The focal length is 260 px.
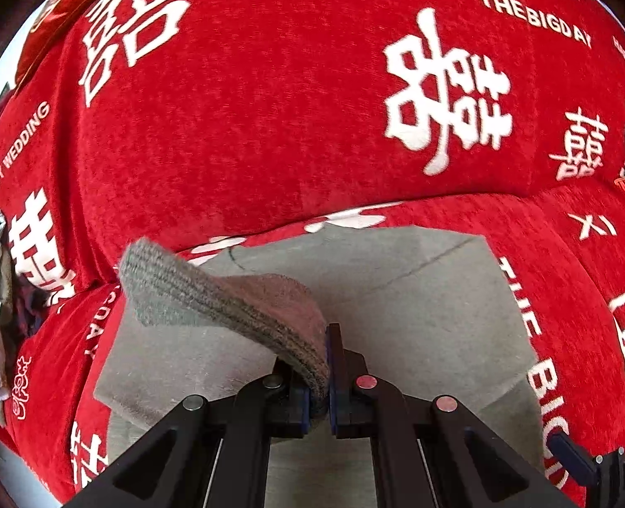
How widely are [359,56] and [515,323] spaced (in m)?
0.291

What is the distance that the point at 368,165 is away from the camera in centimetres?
27.4

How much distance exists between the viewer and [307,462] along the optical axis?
13.7 cm

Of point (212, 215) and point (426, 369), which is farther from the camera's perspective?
point (212, 215)

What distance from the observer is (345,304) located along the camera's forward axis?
0.751 feet

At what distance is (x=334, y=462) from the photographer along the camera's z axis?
0.133m

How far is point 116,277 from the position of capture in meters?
0.408

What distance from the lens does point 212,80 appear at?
216mm

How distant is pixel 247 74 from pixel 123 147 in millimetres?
188

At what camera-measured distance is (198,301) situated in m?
0.064

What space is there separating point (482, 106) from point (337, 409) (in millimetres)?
338

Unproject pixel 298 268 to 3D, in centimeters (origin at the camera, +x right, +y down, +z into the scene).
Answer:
(-1.6, 1.6, 27.9)

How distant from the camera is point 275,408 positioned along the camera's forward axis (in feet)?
0.228

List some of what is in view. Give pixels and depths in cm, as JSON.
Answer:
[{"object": "red sofa cover", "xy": [256, 127], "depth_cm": 24.4}]

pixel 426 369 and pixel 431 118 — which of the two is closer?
pixel 426 369

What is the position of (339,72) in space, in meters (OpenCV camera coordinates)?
(0.026, -0.188, 0.215)

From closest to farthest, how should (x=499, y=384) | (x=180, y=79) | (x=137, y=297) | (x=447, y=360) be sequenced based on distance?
1. (x=137, y=297)
2. (x=499, y=384)
3. (x=447, y=360)
4. (x=180, y=79)

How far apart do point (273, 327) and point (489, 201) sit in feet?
1.212
